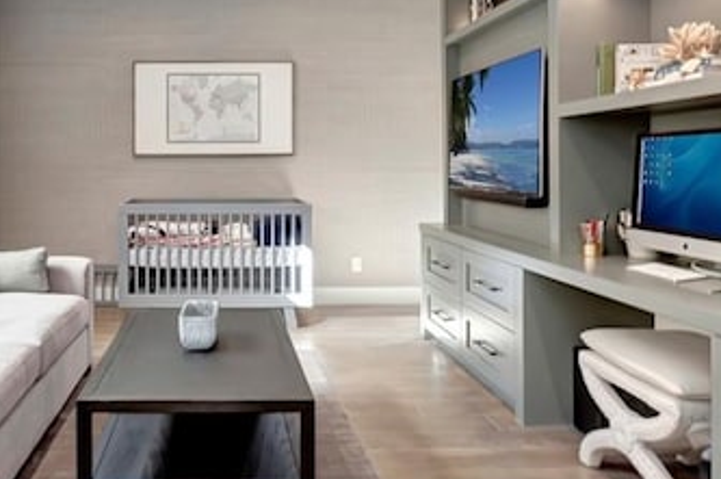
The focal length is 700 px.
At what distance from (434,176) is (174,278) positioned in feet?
7.82

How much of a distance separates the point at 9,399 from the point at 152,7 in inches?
168

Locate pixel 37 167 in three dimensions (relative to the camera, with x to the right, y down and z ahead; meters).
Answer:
(-2.67, -0.60, 5.47)

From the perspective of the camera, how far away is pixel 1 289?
3.41 m

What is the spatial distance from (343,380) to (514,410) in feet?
2.91

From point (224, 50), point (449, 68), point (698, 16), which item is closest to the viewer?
point (698, 16)

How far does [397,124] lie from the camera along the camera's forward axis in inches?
236

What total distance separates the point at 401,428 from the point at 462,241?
121 cm

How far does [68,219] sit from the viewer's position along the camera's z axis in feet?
18.1

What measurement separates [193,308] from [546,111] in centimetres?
195

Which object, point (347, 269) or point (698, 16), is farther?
point (347, 269)

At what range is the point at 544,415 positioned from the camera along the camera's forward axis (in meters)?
3.23

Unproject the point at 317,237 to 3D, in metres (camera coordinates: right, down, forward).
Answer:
(-0.38, -0.02, 5.92)

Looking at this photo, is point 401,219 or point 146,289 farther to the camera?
point 401,219

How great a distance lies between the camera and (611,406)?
2.58 metres

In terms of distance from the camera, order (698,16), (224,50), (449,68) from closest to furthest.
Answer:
1. (698,16)
2. (449,68)
3. (224,50)

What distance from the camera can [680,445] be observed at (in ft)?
7.71

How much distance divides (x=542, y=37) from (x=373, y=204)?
2483mm

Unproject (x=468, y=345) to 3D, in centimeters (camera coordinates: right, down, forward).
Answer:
(55, 56, 388)

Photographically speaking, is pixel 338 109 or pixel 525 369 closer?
pixel 525 369

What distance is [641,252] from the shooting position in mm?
3158

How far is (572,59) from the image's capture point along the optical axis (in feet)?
10.9

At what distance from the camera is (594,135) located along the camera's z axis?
3.39 metres
